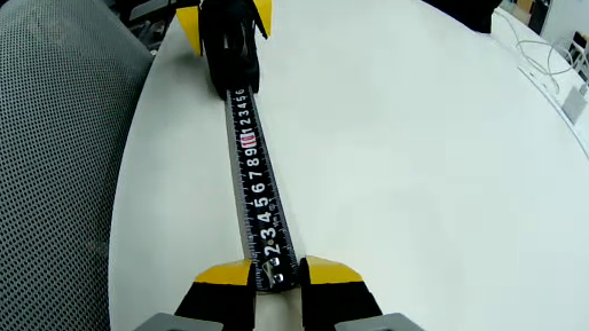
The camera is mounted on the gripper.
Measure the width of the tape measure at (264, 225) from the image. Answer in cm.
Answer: About 2.5 cm.
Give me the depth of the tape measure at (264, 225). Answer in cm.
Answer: About 13.5 cm.
